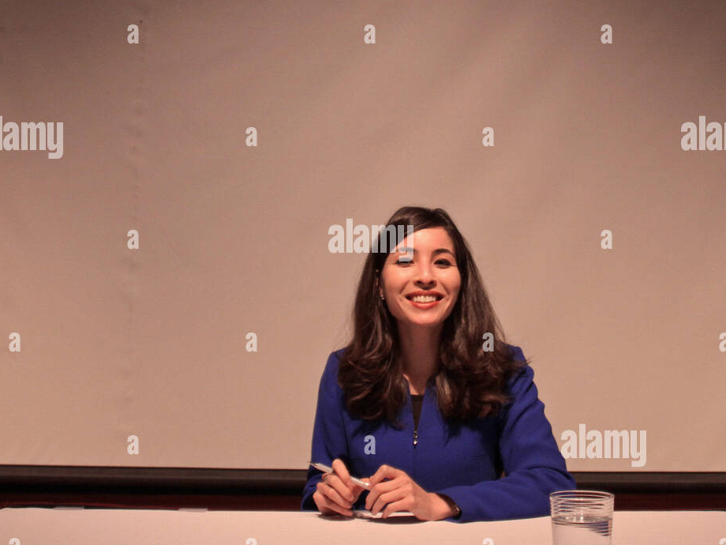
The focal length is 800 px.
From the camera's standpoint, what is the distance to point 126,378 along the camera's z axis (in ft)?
9.92

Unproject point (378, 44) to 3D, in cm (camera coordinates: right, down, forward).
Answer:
(6, -88, 309)

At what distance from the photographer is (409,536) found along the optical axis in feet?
3.83

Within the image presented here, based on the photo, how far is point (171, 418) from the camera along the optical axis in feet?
9.88

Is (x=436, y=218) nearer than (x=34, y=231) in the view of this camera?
Yes

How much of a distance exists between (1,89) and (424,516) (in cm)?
258

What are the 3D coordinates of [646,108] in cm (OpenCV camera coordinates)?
(109, -63, 306)

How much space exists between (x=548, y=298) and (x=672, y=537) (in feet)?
6.31

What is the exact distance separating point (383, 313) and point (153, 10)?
75.1 inches

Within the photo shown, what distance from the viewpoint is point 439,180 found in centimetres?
306

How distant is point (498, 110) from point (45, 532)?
93.6 inches

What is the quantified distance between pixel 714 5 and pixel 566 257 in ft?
3.70

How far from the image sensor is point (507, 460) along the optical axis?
5.38ft

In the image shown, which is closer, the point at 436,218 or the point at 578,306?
the point at 436,218

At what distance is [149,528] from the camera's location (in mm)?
1209

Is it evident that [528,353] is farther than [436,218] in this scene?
Yes

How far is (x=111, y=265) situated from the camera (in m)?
3.04

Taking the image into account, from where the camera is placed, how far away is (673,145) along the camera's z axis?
10.0 feet

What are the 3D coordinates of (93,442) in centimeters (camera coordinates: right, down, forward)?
(-101, 64, 301)

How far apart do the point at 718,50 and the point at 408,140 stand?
1239mm

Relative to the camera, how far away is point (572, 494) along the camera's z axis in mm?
1018
